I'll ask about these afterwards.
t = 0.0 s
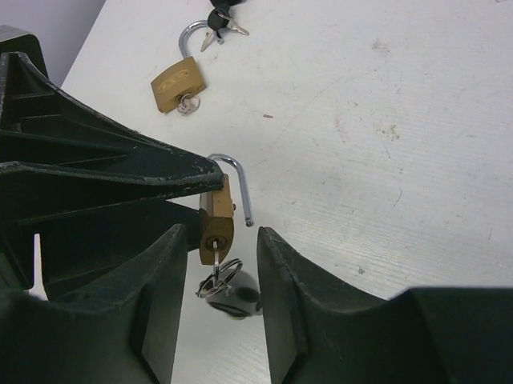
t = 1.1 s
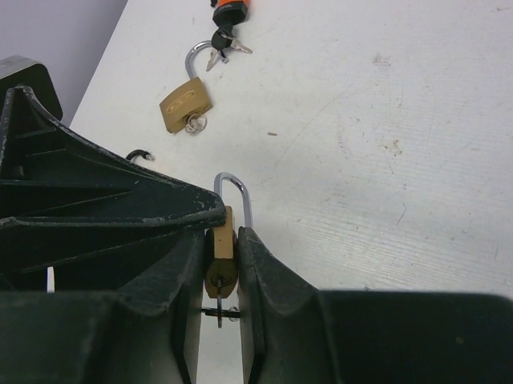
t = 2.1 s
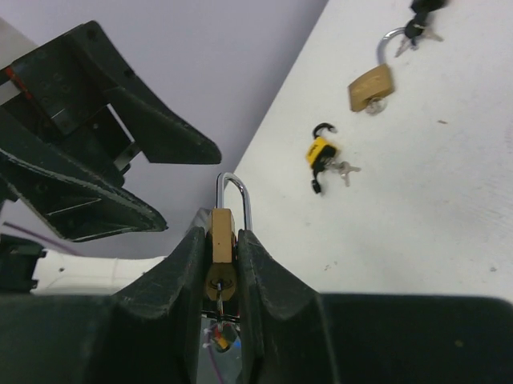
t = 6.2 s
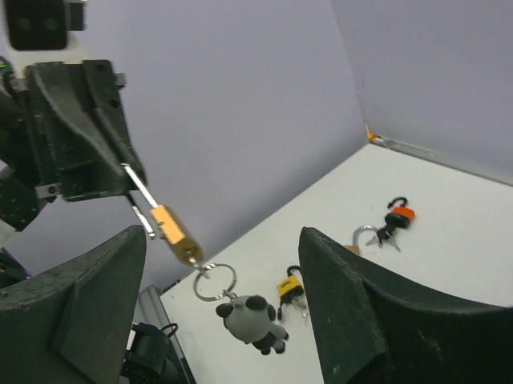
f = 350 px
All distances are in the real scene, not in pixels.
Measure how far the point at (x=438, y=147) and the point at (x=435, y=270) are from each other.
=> 363 mm
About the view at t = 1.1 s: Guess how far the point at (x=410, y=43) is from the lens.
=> 348 mm
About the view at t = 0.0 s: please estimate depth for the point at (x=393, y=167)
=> 313 mm
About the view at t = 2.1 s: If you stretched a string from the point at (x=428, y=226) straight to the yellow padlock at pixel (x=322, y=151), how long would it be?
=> 197 mm
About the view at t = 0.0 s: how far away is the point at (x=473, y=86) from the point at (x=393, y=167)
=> 96 mm
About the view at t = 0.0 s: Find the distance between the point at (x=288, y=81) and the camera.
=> 384 mm
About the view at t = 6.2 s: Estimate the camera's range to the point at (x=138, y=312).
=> 820 mm
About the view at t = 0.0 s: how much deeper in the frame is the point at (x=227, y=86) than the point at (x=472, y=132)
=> 115 mm
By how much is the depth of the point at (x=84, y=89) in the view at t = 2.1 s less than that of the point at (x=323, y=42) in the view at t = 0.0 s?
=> 167 mm
